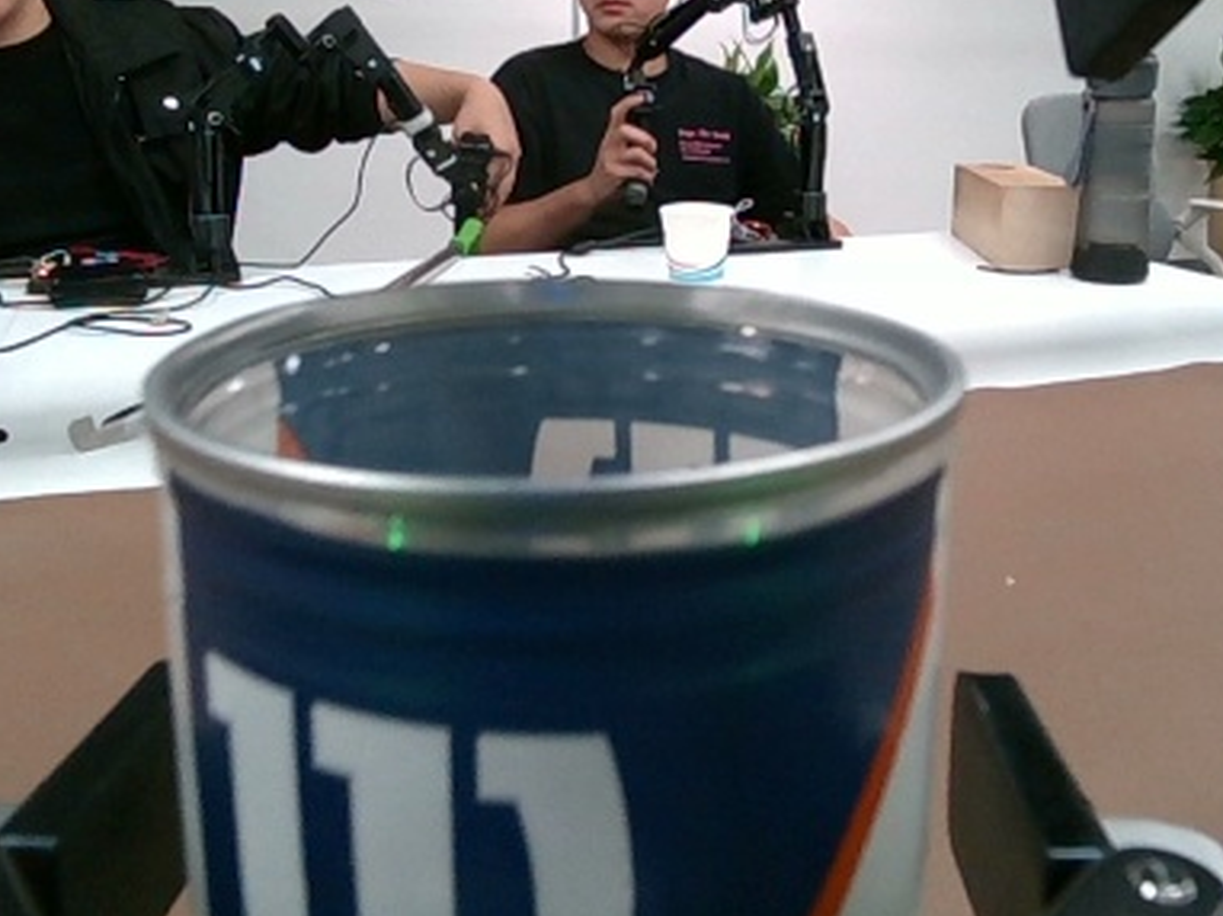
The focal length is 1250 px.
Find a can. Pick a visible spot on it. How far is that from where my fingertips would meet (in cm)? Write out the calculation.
Where the fingertips would meet: at (588, 745), depth ≈ 16.4 cm
Can: at (561, 747), depth ≈ 8.6 cm
Ahead = object depth - fingertip depth = 8.6 - 16.4 = -7.8 cm
Right of the fingertips ≈ 0.3 cm
Down from the fingertips ≈ -2.9 cm
Total distance = sqrt(ahead^2 + right^2 + down^2) = sqrt((-7.8)^2 + 0.3^2 + (-2.9)^2) = 8.3 cm
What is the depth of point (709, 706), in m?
0.09
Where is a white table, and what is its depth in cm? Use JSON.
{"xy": [1106, 325], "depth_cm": 109.0}
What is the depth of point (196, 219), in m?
1.28
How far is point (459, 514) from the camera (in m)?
0.08
